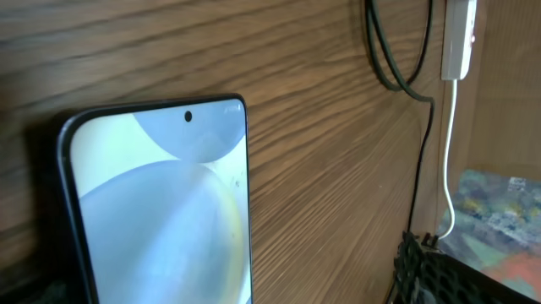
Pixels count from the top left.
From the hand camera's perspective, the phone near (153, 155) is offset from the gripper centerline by 3.4cm up.
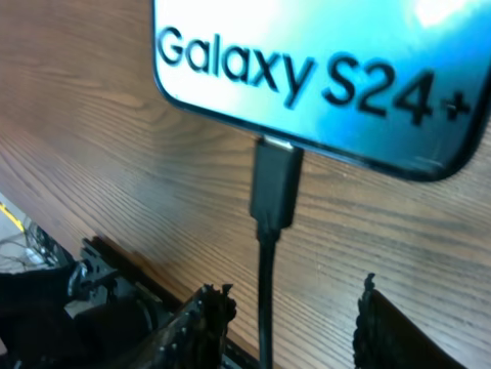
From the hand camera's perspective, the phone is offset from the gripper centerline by 6.6cm up.
